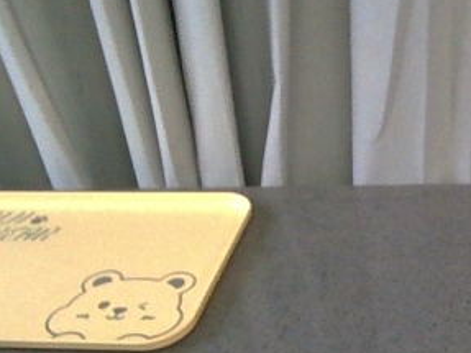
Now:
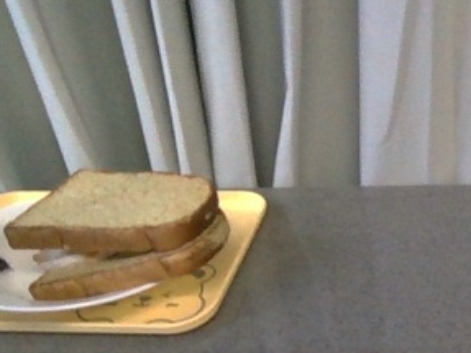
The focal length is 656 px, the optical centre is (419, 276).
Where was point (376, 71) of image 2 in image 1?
[369, 65]
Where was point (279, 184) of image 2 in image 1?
[268, 183]
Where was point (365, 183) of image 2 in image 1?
[357, 182]
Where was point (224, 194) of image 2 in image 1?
[206, 196]
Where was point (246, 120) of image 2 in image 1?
[232, 117]
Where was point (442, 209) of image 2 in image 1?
[438, 211]
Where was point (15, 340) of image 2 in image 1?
out of view
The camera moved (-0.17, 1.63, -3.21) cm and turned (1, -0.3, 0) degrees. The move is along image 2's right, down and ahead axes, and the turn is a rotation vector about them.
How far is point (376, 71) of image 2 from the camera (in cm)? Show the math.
In image 1: (369, 65)
Lens distortion: small
Corrected for the turn = (369, 65) rotated by (-1, 0.3, 0) degrees = (373, 78)
Shift in y = 78 - 71 = 7 px, too small to triangulate
Estimated depth: about 62.6 cm
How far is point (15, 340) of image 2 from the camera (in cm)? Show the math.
In image 1: out of view, so can't triangulate
Estimated depth: about 51.0 cm
